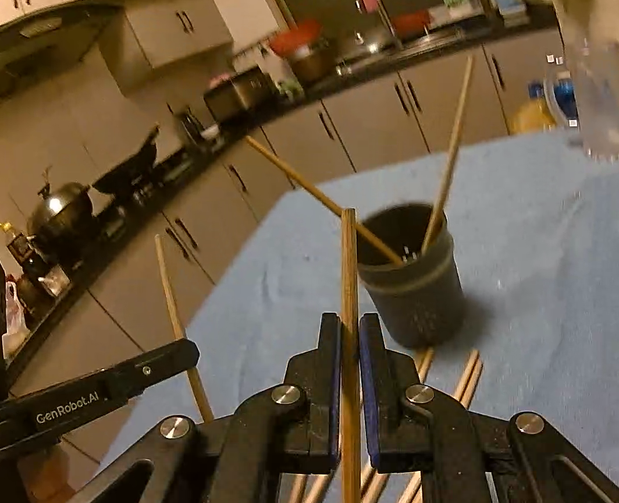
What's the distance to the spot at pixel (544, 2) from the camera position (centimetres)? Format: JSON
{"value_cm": 92.0}
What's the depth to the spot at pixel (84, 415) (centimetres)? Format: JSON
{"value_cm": 11.0}
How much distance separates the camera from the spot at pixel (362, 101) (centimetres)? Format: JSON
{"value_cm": 140.5}
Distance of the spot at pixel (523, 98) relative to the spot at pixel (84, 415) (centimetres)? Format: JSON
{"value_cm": 153.8}
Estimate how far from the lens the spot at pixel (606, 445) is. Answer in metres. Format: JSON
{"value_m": 0.138}
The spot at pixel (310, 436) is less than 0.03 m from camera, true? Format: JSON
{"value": false}
